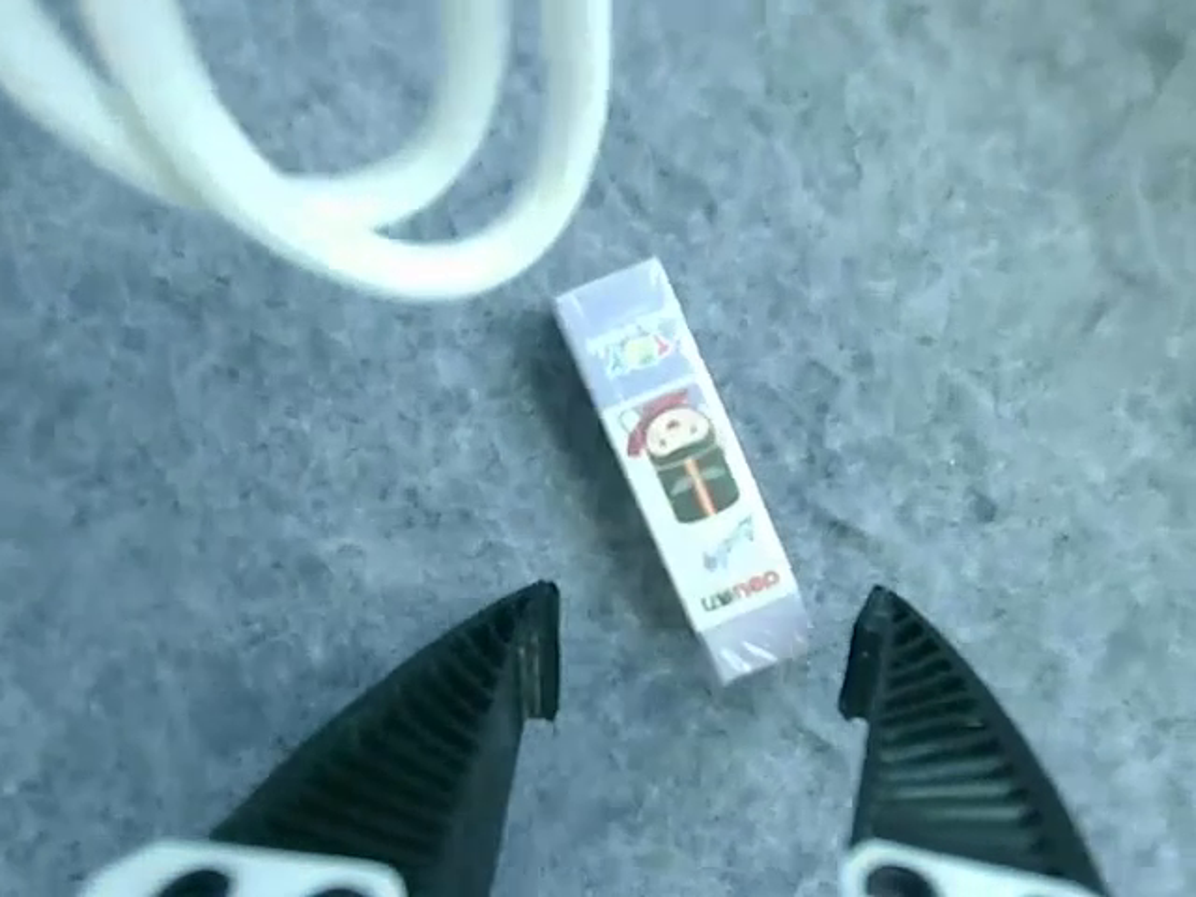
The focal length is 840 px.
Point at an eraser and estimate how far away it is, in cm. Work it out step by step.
Position in the image: (625, 327)
Endpoints: (603, 278), (771, 664)
Size in the image = sqrt((771 - 603)**2 + (664 - 278)**2) = 421 px
True size ~ 6.0 cm
Distance = focal length * true size / size in the image = 840 * 6.0 / 421 = 12.0 cm
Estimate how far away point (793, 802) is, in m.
0.140
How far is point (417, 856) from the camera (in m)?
0.079
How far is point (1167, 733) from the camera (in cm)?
14.2
